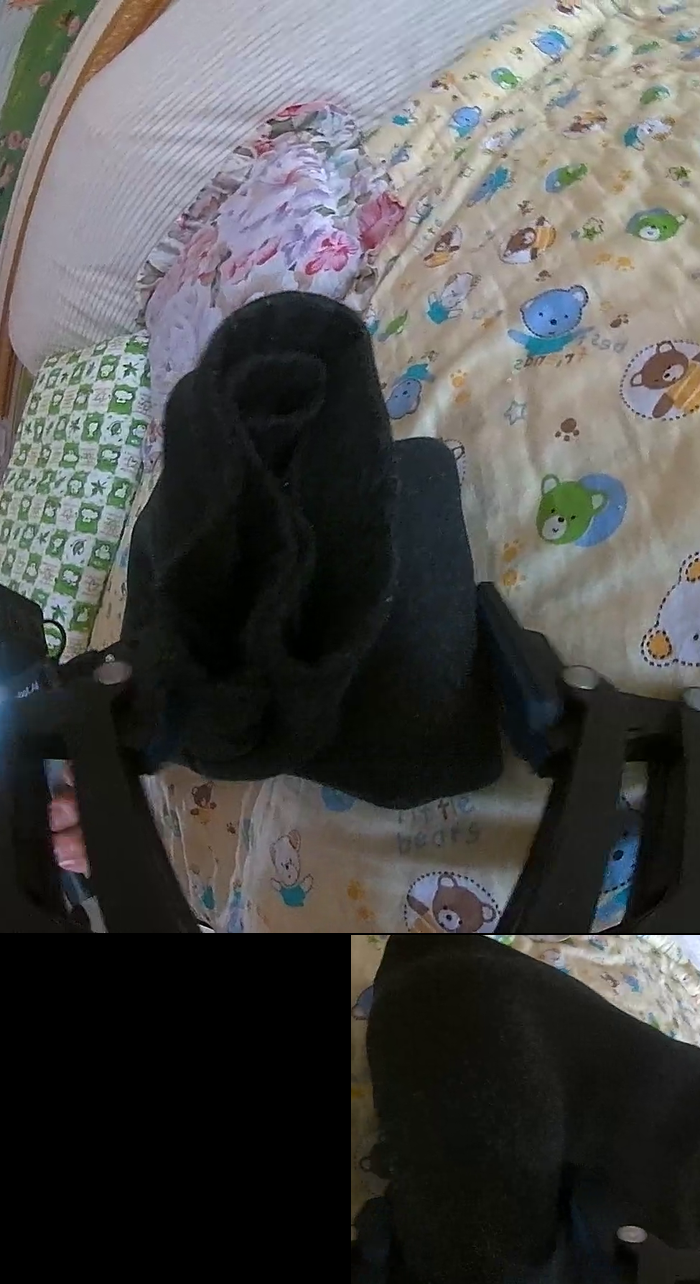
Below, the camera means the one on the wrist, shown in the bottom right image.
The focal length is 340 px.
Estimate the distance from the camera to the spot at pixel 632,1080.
5.3 inches
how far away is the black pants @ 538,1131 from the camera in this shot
4.0 inches
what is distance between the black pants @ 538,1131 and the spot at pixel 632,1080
2.2 inches
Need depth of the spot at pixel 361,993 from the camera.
5.5 inches
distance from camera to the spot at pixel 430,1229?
3.4 inches
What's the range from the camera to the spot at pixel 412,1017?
3.7 inches
